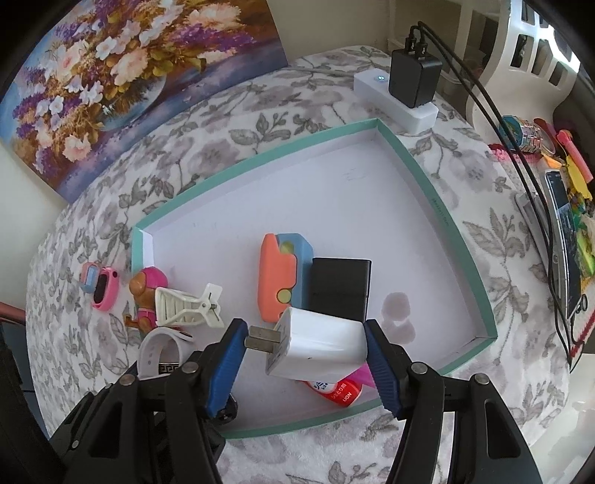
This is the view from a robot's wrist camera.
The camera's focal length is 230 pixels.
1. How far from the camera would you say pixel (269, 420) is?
0.163 m
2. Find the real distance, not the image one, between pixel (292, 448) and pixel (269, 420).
0.036 m
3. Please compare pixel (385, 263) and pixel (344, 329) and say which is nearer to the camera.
pixel (344, 329)
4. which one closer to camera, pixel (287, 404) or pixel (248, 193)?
pixel (287, 404)
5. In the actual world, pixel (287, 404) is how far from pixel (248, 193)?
0.202 m
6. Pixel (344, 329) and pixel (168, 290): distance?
0.133 m
